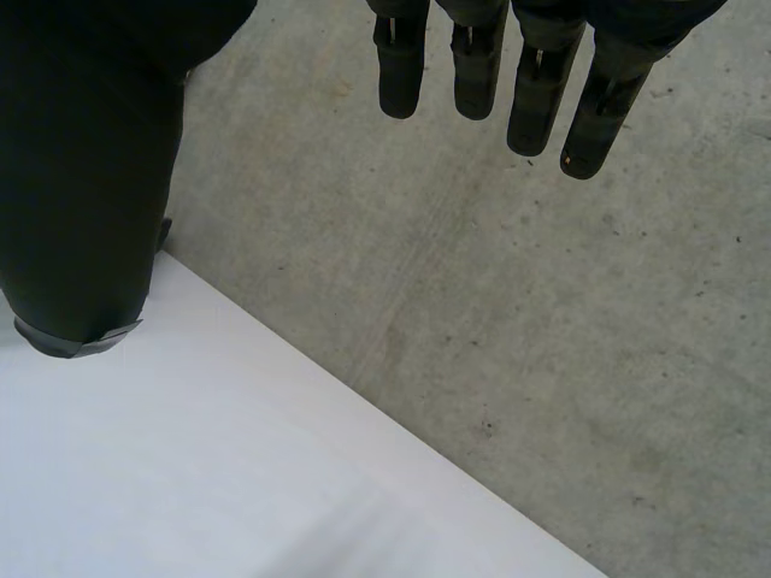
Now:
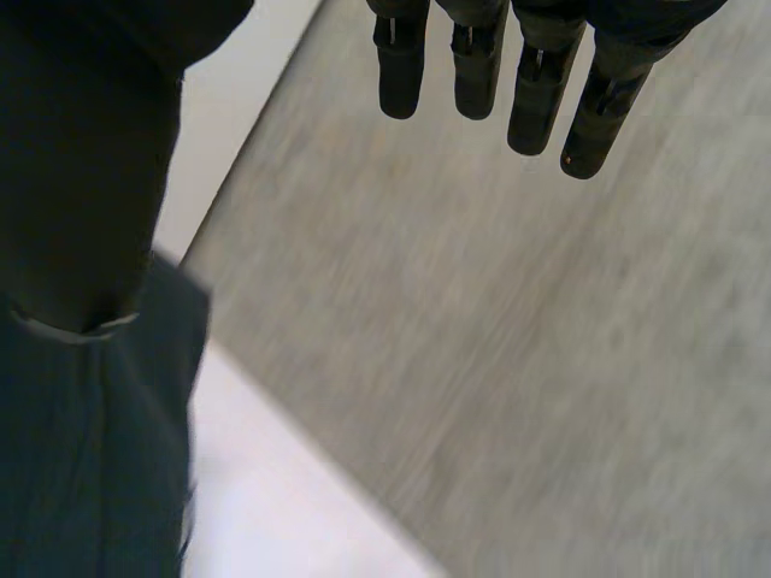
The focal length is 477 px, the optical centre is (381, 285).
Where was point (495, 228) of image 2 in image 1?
[427, 137]
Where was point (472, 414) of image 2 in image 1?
[416, 293]
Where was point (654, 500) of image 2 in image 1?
[553, 339]
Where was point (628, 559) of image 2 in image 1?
[535, 384]
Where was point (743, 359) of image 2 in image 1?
[615, 227]
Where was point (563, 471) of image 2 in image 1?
[487, 328]
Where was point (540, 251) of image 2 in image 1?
[464, 154]
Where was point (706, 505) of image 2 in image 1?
[588, 337]
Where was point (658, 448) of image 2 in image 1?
[556, 301]
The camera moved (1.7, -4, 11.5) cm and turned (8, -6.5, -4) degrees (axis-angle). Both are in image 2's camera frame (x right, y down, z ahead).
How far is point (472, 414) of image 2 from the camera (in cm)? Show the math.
In image 1: (416, 293)
Lens distortion: small
With the camera's turn undone = (416, 293) rotated by (-8, 6.5, 4) degrees = (469, 365)
Shift in y = 365 - 414 = -49 px
Pixels from centre = 365 - 285 = 80 px
Depth = (focal length * move down - pixels from centre * move ahead) / shift = (477 * (-4) - 80 * 11.5) / (-49) = (-1908 - 920) / (-49) = -2828 / (-49) = 57.7 cm
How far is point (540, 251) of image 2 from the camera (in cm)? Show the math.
In image 1: (464, 154)
Lens distortion: small
With the camera's turn undone = (464, 154) rotated by (-8, 6.5, 4) degrees = (525, 229)
Shift in y = 229 - 251 = -22 px
Pixels from centre = 229 - 285 = -56 px
Depth = (focal length * move down - pixels from centre * move ahead) / shift = (477 * (-4) - (-56) * 11.5) / (-22) = (-1908 - (-644)) / (-22) = -1264 / (-22) = 57.5 cm
